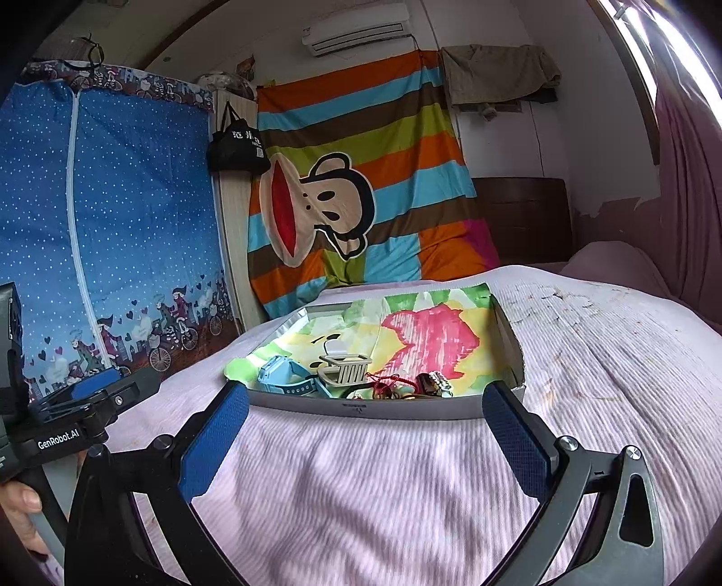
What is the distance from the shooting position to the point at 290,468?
0.215 meters

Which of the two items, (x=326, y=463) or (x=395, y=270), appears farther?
(x=395, y=270)

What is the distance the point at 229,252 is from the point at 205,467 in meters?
1.459

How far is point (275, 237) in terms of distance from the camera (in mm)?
1433

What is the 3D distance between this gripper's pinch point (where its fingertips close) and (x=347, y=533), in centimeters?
13.3

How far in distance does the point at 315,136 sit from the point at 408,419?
174.6 cm

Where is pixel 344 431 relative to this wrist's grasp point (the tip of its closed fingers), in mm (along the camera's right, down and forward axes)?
(-18, 87, 119)

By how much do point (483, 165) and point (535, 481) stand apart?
5.802ft

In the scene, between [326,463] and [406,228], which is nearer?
[326,463]

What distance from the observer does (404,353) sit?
1.223 ft

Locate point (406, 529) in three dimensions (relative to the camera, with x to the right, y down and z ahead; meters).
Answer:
(0.030, 0.155, 0.142)

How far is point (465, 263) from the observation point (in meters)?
1.209

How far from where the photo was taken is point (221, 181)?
1.220 metres

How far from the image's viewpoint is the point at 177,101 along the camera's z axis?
0.808 meters

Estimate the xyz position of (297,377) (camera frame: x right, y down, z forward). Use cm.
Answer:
(-8.5, 9.5, 34.5)

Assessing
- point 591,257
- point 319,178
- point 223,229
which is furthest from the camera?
point 319,178

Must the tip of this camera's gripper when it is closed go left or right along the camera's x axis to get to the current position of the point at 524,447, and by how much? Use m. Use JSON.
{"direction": "right", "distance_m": 0.051}

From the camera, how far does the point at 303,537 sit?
0.152 meters

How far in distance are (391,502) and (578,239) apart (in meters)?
1.788

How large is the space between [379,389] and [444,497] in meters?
0.157

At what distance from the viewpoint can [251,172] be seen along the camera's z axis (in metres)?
1.426

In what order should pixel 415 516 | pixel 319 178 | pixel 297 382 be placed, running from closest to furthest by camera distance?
pixel 415 516, pixel 297 382, pixel 319 178

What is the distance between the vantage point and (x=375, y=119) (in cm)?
144.2

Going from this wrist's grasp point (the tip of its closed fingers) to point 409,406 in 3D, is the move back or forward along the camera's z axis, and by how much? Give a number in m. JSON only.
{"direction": "forward", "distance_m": 0.112}

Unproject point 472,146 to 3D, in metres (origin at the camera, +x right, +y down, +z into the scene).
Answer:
(0.676, -0.973, 1.416)

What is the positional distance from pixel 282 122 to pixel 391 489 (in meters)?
1.929

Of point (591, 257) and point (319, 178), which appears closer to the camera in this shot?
point (591, 257)
